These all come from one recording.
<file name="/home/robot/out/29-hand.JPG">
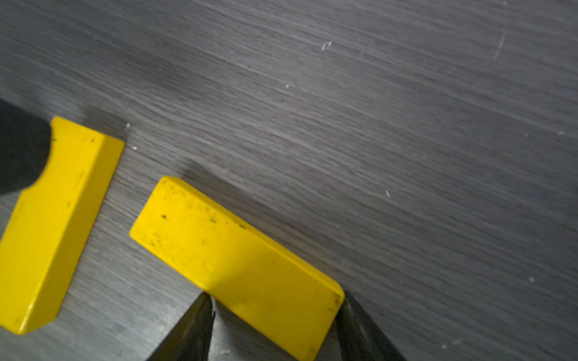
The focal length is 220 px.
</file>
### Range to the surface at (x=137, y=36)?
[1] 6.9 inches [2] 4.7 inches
2

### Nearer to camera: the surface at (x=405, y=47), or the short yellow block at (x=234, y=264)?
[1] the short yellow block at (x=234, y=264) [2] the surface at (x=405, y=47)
1

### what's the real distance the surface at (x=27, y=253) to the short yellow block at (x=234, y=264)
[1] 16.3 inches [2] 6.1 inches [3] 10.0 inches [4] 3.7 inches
4

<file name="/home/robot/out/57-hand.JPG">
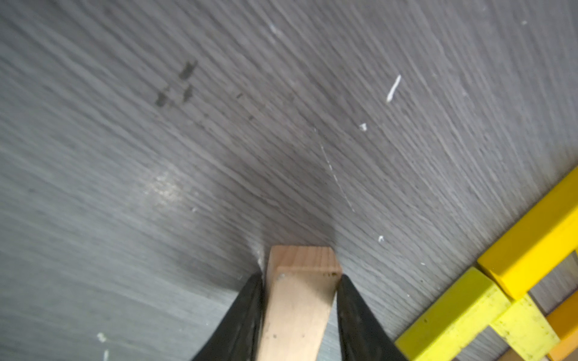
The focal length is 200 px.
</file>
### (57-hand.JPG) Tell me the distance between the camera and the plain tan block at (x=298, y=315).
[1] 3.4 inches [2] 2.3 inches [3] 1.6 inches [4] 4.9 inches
1

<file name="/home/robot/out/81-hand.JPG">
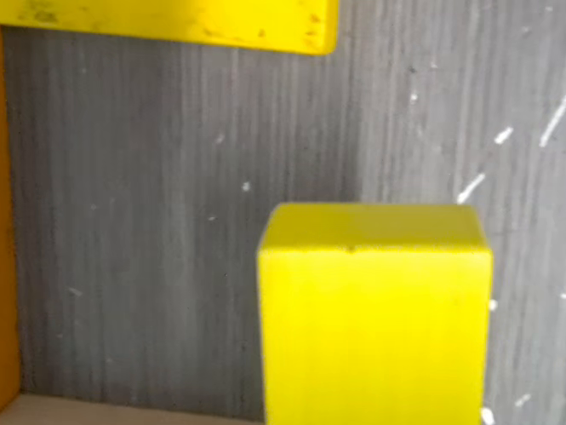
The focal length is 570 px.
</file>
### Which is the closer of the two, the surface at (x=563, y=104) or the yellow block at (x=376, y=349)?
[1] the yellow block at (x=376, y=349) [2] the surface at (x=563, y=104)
1

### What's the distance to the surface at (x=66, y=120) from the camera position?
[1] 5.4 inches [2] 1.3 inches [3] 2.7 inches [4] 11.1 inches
1

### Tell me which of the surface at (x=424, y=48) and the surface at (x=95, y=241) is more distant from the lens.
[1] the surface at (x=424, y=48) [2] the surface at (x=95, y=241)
2

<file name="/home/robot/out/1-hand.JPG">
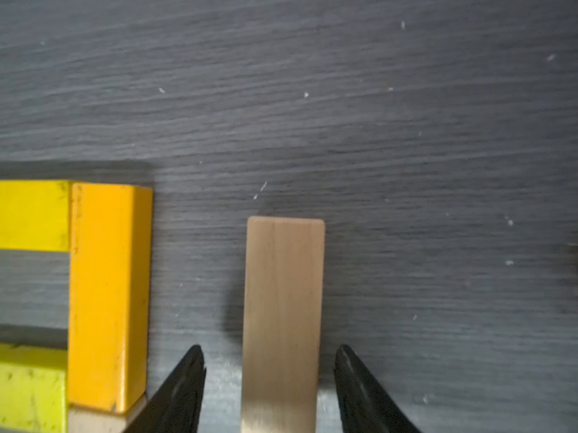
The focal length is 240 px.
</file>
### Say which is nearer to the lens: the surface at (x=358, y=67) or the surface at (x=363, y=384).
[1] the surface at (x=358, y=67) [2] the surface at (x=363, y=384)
2

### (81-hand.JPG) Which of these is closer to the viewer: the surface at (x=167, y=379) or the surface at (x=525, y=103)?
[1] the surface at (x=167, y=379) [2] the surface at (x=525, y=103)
2

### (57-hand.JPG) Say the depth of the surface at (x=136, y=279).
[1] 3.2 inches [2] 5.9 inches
1

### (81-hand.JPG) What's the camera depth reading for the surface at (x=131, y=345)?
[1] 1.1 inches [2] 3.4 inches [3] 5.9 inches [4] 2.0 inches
3

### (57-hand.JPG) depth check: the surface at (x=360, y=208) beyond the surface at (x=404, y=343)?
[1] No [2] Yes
1

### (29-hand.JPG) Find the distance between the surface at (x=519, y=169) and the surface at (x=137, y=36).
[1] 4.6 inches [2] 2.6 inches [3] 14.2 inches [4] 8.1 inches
4

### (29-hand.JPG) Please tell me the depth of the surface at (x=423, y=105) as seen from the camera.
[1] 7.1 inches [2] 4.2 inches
2

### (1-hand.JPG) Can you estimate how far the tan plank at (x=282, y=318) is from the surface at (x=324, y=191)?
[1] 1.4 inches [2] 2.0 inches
2

